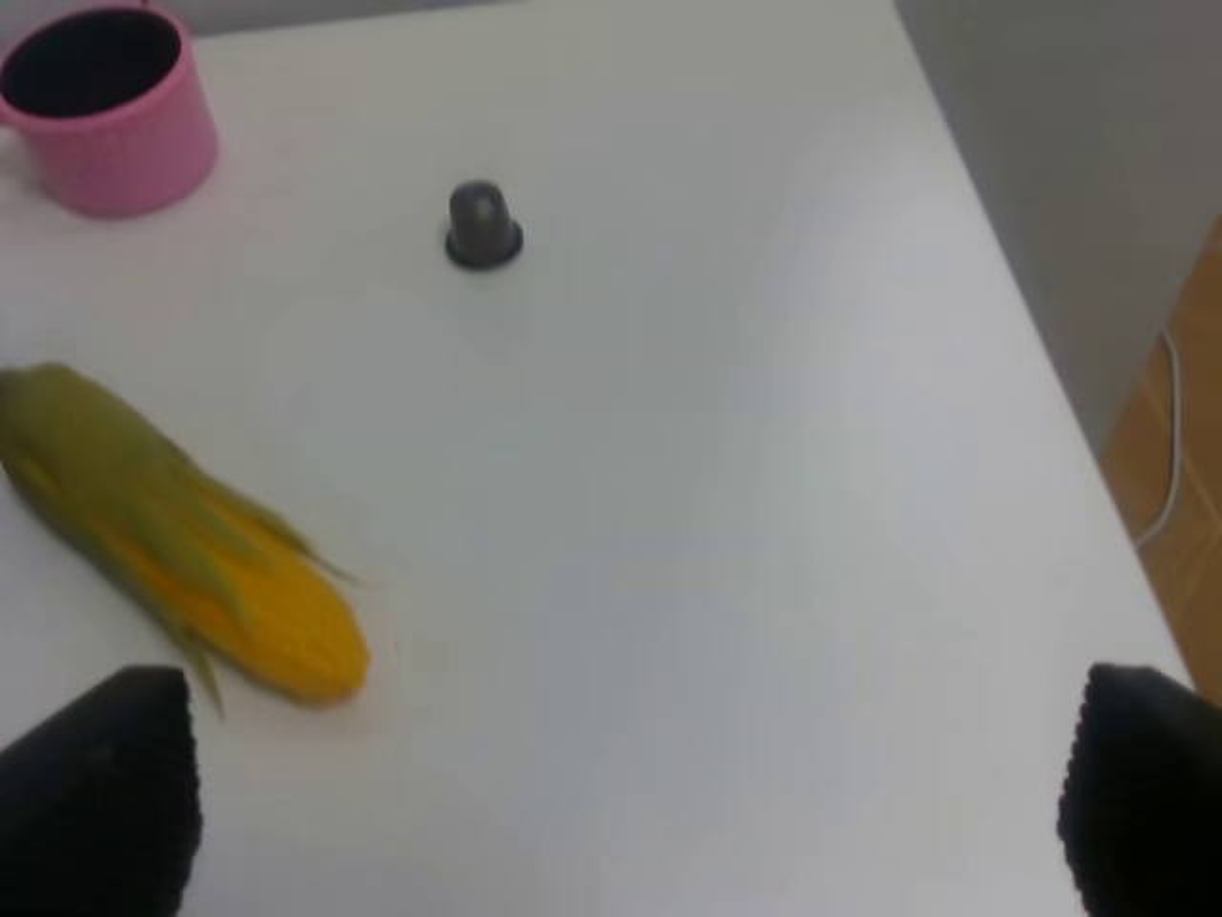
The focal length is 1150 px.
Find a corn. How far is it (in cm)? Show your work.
Position in the image: (226, 574)
Edge pixels: (121, 587), (225, 488)
Apparent size = √((225 − 121)² + (587 − 488)²) = 144 px
Actual size ≈ 5.5 cm
Depth = focal length × actual size / apparent size = 1150 × 5.5 / 144 = 43.9 cm
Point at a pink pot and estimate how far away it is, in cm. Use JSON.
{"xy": [100, 86], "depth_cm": 55.3}
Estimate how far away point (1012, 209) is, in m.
0.900
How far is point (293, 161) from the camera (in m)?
0.579
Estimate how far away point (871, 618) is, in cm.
41.6
